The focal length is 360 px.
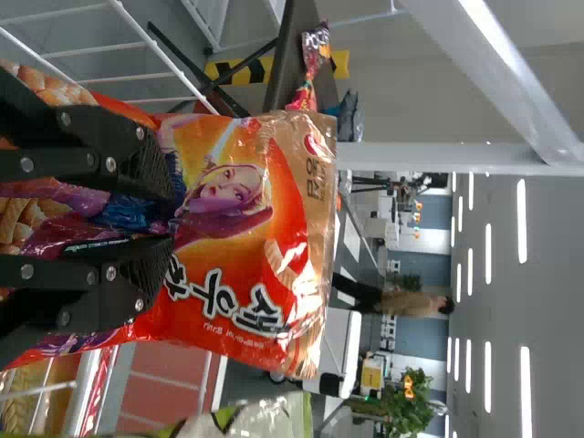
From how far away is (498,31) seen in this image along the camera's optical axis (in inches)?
5.26

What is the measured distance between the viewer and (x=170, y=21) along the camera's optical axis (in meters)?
1.69

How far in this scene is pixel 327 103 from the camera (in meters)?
1.56

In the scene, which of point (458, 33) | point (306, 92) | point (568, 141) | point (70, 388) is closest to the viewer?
point (458, 33)

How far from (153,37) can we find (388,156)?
1706 millimetres

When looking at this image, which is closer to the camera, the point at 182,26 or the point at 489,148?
the point at 489,148

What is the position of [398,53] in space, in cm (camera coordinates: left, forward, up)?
(-46.9, 164.3, 75.4)

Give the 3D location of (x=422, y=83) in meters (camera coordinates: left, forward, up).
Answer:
(-0.621, 1.765, 0.660)

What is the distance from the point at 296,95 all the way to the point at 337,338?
2429 mm

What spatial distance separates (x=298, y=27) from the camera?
1.20 m

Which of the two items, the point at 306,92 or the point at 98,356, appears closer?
the point at 98,356

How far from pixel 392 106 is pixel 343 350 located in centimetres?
201.8

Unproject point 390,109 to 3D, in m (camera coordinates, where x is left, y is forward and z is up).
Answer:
(-0.528, 2.017, 0.603)

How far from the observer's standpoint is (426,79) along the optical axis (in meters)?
1.74

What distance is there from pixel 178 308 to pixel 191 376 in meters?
0.13

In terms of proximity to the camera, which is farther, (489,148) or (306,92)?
(306,92)

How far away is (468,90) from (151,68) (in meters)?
1.51

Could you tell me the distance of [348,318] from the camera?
308.4 cm

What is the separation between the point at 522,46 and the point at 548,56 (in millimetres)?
128

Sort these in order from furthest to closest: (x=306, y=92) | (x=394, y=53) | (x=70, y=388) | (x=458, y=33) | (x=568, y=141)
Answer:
(x=394, y=53), (x=306, y=92), (x=70, y=388), (x=568, y=141), (x=458, y=33)

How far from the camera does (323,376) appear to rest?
3003mm

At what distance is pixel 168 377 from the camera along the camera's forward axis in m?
0.24

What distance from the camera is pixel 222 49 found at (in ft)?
6.39
